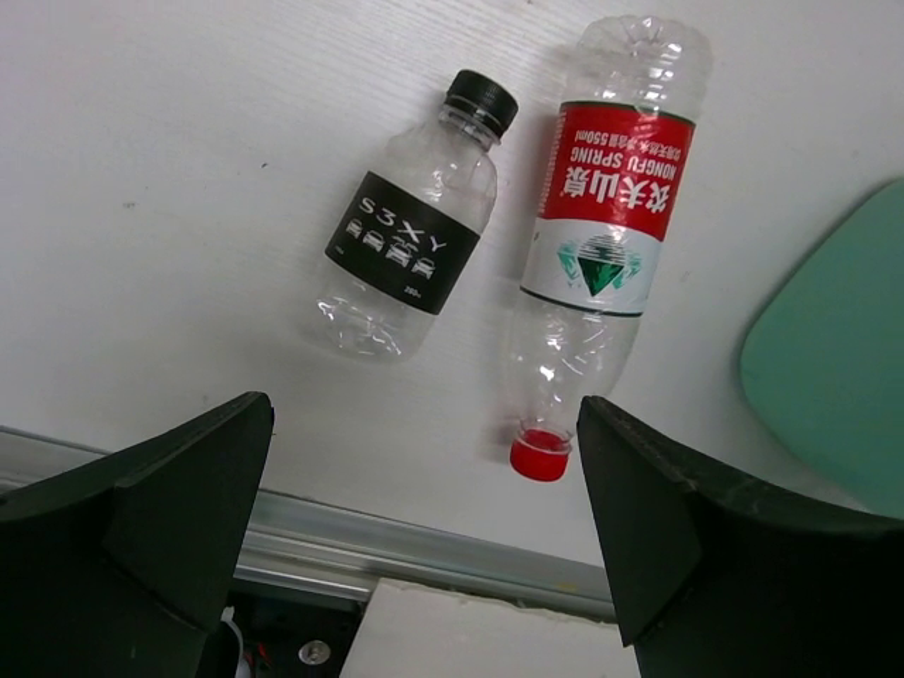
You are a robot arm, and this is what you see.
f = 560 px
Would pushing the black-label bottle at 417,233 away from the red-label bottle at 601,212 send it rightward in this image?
no

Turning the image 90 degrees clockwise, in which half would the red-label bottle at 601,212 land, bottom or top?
bottom

